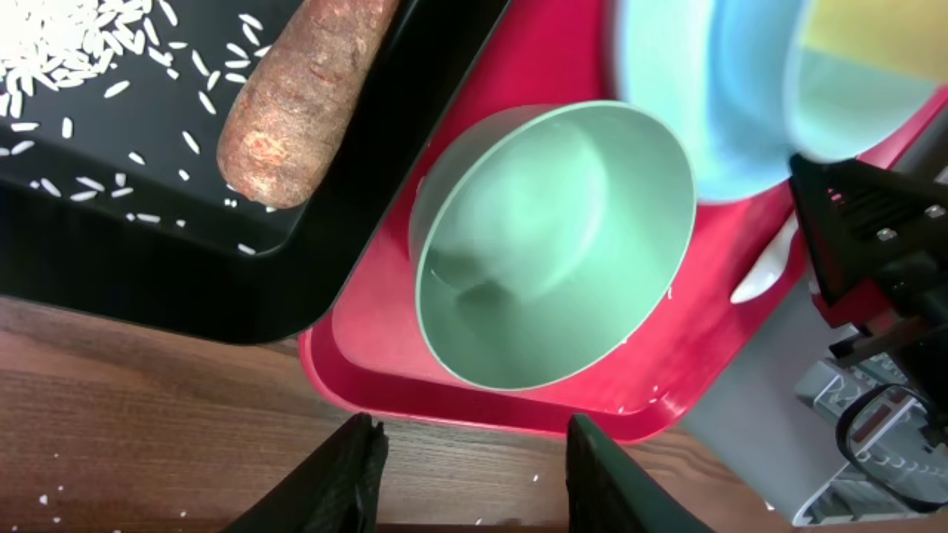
<question>How big is the sideways gap from the hand to the red serving tray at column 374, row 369, and which way? I need it in millimeters.</question>
<answer>47 millimetres to the left.</answer>
